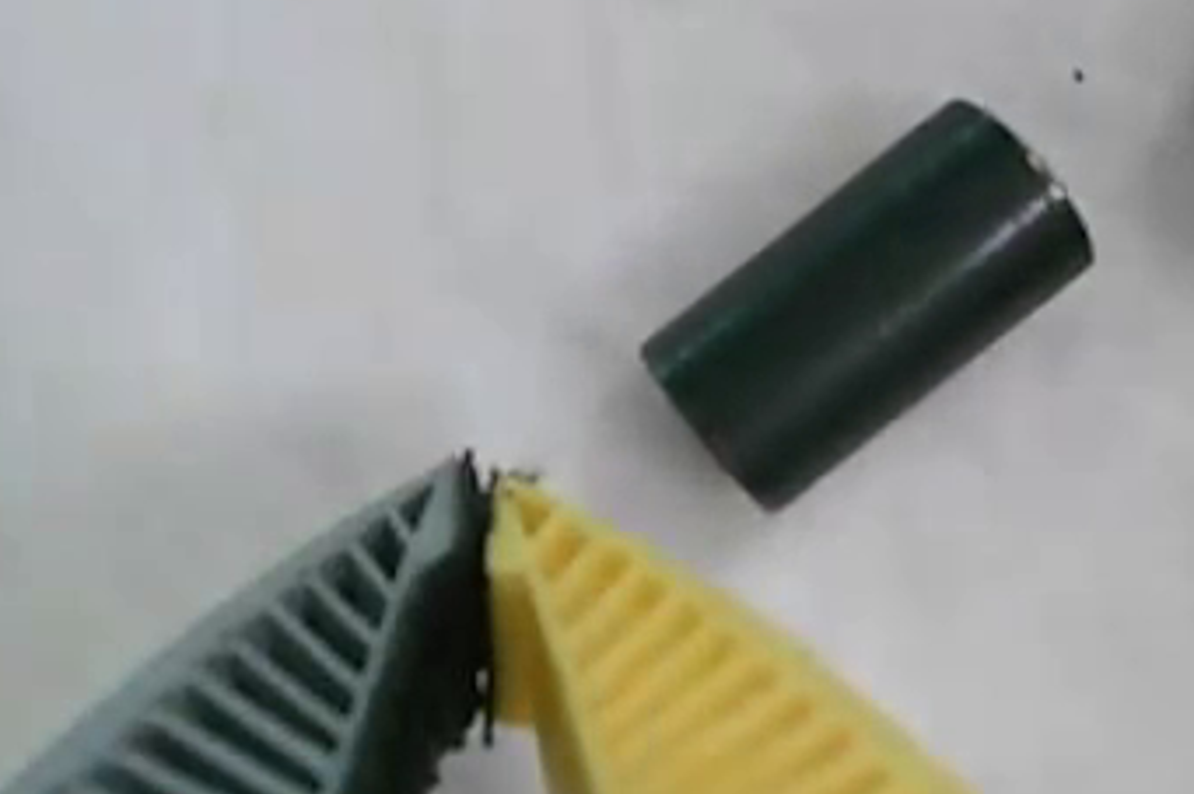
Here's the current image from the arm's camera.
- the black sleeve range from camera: 136 millimetres
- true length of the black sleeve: 38 millimetres
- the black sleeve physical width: 19 millimetres
